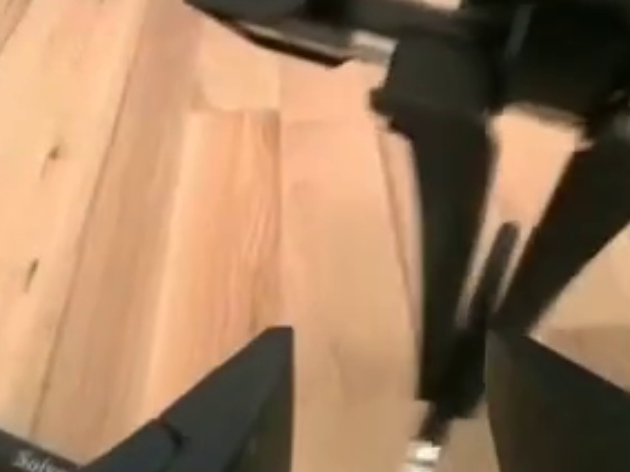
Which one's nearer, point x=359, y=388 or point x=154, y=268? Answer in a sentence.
Point x=359, y=388 is closest.

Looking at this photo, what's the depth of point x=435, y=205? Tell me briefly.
Roughly 0.172 m from the viewpoint.

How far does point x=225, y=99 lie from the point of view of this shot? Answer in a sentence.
Point x=225, y=99 sits about 0.357 m away.

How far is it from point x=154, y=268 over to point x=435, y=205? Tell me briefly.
roughly 0.133 m

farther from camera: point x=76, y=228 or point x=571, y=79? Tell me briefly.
Point x=76, y=228, I'd say.

